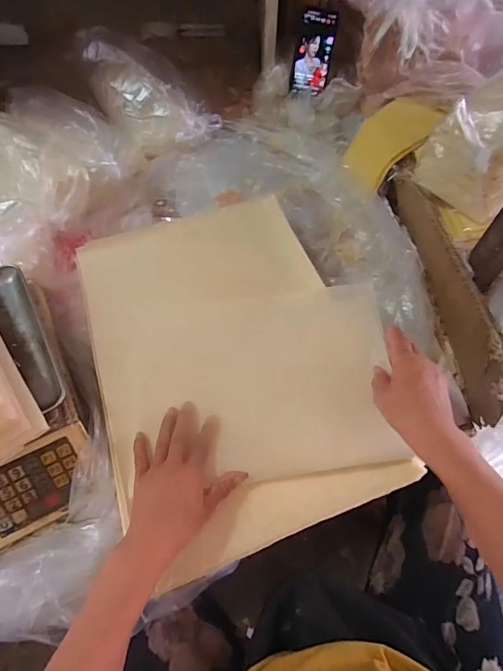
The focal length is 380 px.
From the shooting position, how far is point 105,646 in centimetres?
30.5

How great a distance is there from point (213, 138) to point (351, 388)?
0.596 metres

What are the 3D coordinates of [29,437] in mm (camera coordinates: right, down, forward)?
(-224, 102, 384)

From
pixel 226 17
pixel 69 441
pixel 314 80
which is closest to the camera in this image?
pixel 69 441

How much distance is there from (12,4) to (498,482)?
1.379 m

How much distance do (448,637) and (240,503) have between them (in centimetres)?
27.9

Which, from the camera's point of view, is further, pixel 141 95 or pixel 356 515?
pixel 356 515

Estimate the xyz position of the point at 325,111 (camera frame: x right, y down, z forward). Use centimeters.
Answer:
(15.1, -45.4, 77.4)

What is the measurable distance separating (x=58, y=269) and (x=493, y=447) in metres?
0.854

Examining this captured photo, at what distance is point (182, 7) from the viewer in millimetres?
1002

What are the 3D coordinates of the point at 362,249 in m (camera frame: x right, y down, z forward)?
(0.196, -0.152, 0.673)

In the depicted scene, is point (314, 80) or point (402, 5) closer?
point (402, 5)

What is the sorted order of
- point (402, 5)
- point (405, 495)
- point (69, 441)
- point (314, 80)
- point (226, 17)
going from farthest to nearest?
1. point (226, 17)
2. point (314, 80)
3. point (402, 5)
4. point (405, 495)
5. point (69, 441)

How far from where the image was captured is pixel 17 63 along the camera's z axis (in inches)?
39.74

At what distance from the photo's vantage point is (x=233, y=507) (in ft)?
1.413

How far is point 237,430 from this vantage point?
0.500m

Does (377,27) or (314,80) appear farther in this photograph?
(314,80)

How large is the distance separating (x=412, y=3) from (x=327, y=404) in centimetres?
72.0

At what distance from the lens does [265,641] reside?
426mm

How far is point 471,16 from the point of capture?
0.730 metres

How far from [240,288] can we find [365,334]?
0.627ft

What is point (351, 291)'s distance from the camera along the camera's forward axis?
52.8 cm

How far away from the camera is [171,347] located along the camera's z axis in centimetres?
52.1
